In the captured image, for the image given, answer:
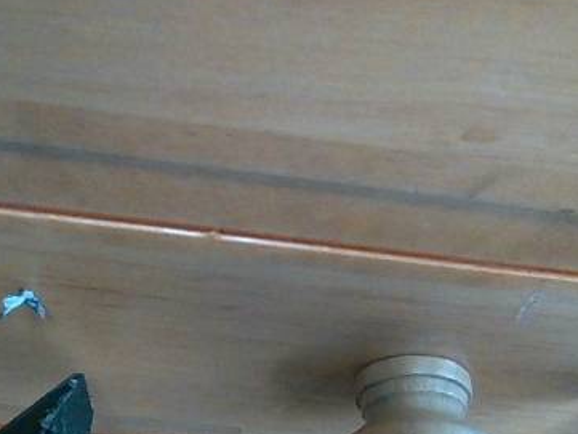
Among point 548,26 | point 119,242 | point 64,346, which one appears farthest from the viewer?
point 64,346

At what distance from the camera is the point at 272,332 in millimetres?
89

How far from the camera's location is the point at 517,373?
0.095 m

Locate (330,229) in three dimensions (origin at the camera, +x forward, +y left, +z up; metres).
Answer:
(0.071, -0.005, -0.001)

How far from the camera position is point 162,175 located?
0.066 m

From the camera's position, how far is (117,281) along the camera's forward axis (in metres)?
0.081

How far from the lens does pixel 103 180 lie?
0.220ft

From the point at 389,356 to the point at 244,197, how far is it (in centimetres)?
3.9

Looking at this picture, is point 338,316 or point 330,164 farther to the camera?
point 338,316

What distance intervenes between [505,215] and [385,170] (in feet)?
0.049

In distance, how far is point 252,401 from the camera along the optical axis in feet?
0.351

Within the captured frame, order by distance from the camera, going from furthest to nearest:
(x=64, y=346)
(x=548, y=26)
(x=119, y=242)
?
1. (x=64, y=346)
2. (x=119, y=242)
3. (x=548, y=26)

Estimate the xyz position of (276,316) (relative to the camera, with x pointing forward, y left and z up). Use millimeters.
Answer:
(85, 2, -13)

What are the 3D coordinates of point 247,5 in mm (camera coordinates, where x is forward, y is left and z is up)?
(53, 3, 17)

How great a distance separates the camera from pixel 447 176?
0.064m

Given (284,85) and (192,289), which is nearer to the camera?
(284,85)

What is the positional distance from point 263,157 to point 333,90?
1.0 cm

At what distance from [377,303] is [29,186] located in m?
0.044

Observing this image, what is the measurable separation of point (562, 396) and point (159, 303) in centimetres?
6.5

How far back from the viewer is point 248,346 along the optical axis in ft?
0.302

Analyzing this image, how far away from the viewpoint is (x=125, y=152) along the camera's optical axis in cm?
6.4

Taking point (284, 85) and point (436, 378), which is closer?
point (284, 85)
